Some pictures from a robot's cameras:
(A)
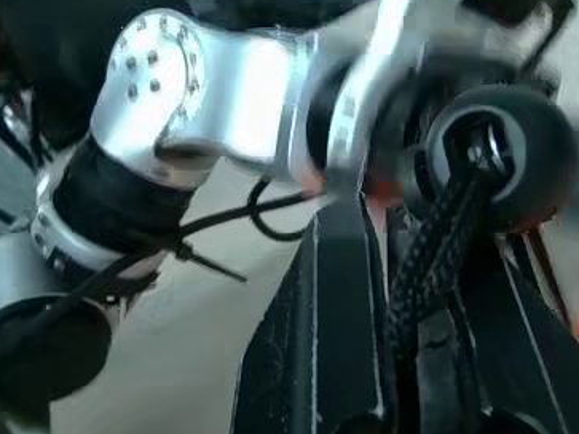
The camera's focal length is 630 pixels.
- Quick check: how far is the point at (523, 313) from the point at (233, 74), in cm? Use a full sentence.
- As the crow flies, the point at (523, 313) to the point at (233, 74) is 20.3 cm.
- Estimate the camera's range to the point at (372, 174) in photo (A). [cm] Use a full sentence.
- The point at (372, 174) in photo (A) appears at a camera distance of 21.7 cm.
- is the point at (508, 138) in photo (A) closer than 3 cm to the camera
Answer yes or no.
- no
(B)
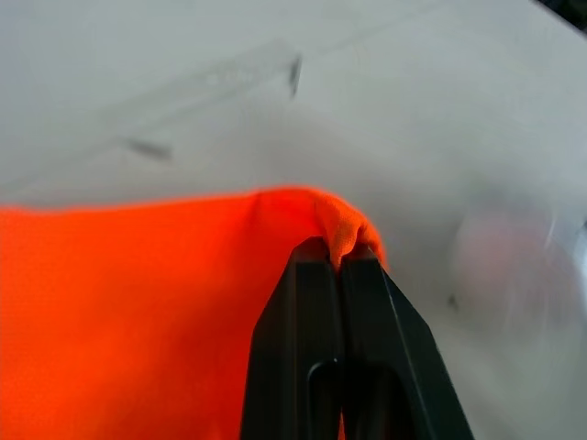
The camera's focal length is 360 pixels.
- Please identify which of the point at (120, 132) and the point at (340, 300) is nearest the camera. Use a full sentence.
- Out of the point at (120, 132) and the point at (340, 300), closest to the camera is the point at (340, 300).
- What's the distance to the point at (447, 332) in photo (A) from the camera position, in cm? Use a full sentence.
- The z-distance from the camera to the point at (447, 332) in photo (A) is 6.7 cm.
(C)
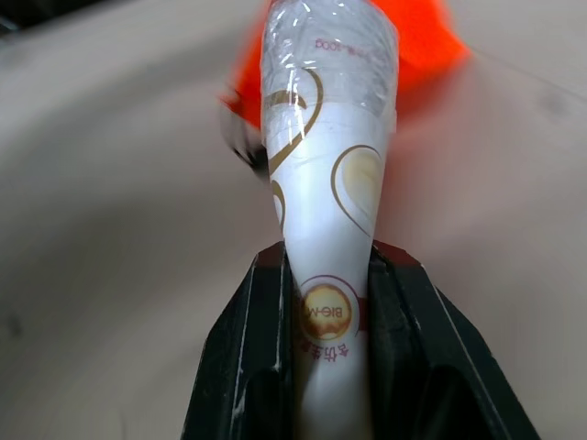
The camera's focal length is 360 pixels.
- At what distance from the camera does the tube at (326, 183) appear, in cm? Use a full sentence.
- The camera is separated from the tube at (326, 183) by 7.5 cm.
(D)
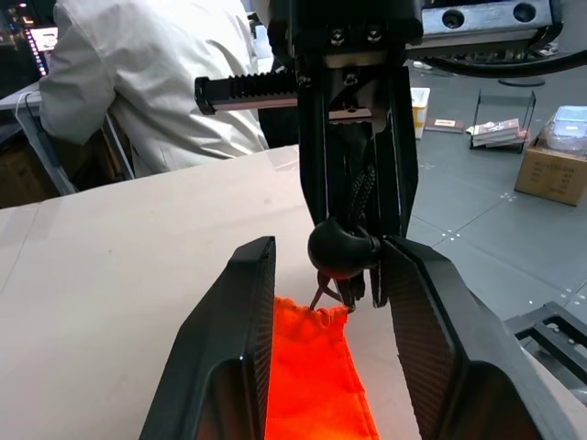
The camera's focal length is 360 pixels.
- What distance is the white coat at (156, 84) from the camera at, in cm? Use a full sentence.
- The white coat at (156, 84) sits 75.9 cm from the camera.
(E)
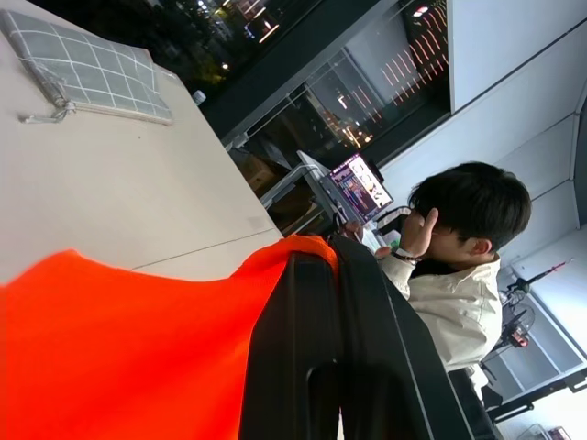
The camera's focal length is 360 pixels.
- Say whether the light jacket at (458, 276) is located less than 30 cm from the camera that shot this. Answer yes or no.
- no
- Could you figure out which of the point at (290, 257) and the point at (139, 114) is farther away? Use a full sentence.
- Checking the point at (290, 257) against the point at (139, 114), the farther from the camera turns out to be the point at (139, 114).
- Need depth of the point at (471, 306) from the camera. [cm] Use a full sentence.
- Measured from the camera, the point at (471, 306) is 79.6 cm away.
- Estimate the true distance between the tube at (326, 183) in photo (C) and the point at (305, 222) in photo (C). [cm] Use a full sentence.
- The real-world distance between the tube at (326, 183) in photo (C) and the point at (305, 222) in photo (C) is approximately 0.9 cm.
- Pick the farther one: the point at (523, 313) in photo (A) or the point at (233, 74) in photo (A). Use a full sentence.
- Of the point at (523, 313) in photo (A) and the point at (233, 74) in photo (A), the one with the larger depth is the point at (233, 74) in photo (A).
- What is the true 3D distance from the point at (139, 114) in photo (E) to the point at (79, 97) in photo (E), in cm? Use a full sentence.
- The vector from the point at (139, 114) in photo (E) to the point at (79, 97) in photo (E) has a length of 9.8 cm.
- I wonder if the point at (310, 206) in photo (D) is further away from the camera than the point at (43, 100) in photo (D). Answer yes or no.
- no
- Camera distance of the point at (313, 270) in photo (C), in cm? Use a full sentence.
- The camera sees the point at (313, 270) in photo (C) at a depth of 7.0 cm.
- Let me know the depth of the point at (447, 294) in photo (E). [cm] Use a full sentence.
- The distance from the camera to the point at (447, 294) in photo (E) is 81.7 cm.
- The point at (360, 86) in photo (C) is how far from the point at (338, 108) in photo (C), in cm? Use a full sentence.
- The direct distance between the point at (338, 108) in photo (C) and the point at (360, 86) in photo (C) works out to 1.0 cm.
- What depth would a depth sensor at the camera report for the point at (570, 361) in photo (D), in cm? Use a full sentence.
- The point at (570, 361) in photo (D) has a depth from the camera of 84.7 cm.
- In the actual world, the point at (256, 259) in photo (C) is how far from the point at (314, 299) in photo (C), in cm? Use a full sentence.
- The point at (314, 299) in photo (C) lies at a distance from the point at (256, 259) in photo (C) of about 1.7 cm.
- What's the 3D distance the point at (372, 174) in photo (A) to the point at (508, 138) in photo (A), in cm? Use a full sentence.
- The real-world distance between the point at (372, 174) in photo (A) and the point at (508, 138) in photo (A) is approximately 13.7 cm.
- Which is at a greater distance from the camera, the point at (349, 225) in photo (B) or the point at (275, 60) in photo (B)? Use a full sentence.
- Comparing the point at (275, 60) in photo (B) and the point at (349, 225) in photo (B), the more distant object is the point at (275, 60) in photo (B).
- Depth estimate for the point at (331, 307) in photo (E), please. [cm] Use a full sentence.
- The distance from the camera to the point at (331, 307) in photo (E) is 6.8 cm.
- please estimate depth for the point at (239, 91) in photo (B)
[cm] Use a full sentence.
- The point at (239, 91) in photo (B) is at a depth of 25.9 cm.
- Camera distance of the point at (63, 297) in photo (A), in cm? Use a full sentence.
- Measured from the camera, the point at (63, 297) in photo (A) is 30.9 cm away.
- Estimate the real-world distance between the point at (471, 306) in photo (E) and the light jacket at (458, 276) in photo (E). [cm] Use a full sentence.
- The point at (471, 306) in photo (E) and the light jacket at (458, 276) in photo (E) sit about 6.8 cm from each other.
